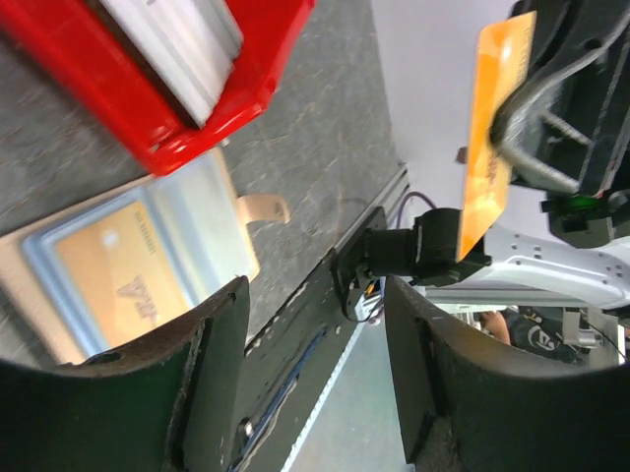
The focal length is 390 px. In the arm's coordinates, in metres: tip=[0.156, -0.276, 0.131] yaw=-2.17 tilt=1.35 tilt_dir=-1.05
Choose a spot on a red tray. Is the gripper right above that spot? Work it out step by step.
Red tray: pixel (60, 31)
Going straight down, the gripper lands at: (129, 295)
Offset right in the image ≈ -0.062 m
Offset up in the image ≈ 0.100 m
Image right, in the arm's axes = (cos(yaw), sin(yaw)) = (cos(-2.17), sin(-2.17)) = (-0.564, -0.826)
Image up, in the arm's axes = (-sin(yaw), cos(yaw)) = (0.826, -0.564)
Move = offset right · image right + offset up · image up = -0.062 · (-0.564, -0.826) + 0.100 · (0.826, -0.564) = (0.118, -0.005) m
Target = tip + move = (0.156, -0.276) + (0.118, -0.005) = (0.274, -0.281) m
Length of the move = √(0.118² + (-0.005)²) = 0.118 m
Lined up (within 0.02 m)? 0.118 ≥ 0.02, so no
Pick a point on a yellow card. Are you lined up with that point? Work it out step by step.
Yellow card: pixel (114, 260)
Going straight down, the gripper lands at: (129, 295)
Offset right in the image ≈ -0.010 m
Offset up in the image ≈ 0.017 m
Image right, in the arm's axes = (cos(yaw), sin(yaw)) = (cos(-2.17), sin(-2.17)) = (-0.564, -0.826)
Image up, in the arm's axes = (-sin(yaw), cos(yaw)) = (0.826, -0.564)
Move = offset right · image right + offset up · image up = -0.010 · (-0.564, -0.826) + 0.017 · (0.826, -0.564) = (0.020, -0.001) m
Target = tip + move = (0.156, -0.276) + (0.020, -0.001) = (0.176, -0.277) m
Length of the move = √(0.020² + (-0.001)²) = 0.02002 m
Lined up (within 0.02 m)? 0.02002 ≥ 0.02, so no
